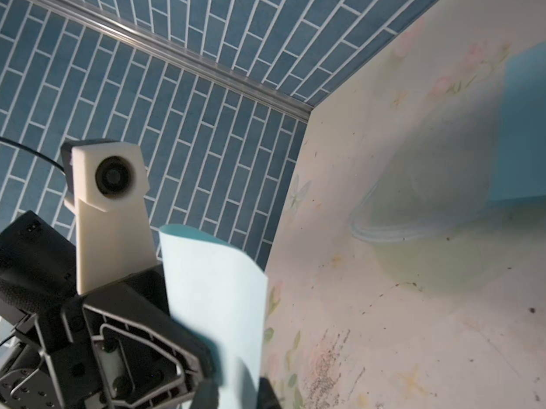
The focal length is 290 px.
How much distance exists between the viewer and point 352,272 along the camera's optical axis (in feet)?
1.28

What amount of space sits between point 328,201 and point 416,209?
188mm

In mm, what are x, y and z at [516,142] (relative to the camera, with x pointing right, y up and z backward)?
(184, 44, -265)

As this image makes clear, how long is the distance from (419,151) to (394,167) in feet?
0.12

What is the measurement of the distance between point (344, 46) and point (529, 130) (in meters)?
0.41

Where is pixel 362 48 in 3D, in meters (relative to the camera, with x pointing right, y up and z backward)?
(0.157, 0.267, -0.594)

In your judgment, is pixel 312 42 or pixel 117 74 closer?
pixel 312 42

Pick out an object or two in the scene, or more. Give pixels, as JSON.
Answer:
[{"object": "sheet", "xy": [220, 296]}]

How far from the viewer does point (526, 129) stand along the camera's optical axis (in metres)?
0.26

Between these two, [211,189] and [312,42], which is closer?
[312,42]

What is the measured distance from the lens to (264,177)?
2.581ft

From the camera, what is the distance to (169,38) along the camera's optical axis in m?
0.69

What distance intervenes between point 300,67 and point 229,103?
7.63 inches

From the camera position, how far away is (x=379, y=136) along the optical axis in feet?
1.45

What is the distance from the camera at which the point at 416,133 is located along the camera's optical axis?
0.38m

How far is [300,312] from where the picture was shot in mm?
467

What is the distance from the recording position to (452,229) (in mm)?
287

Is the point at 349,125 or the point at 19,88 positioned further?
the point at 19,88
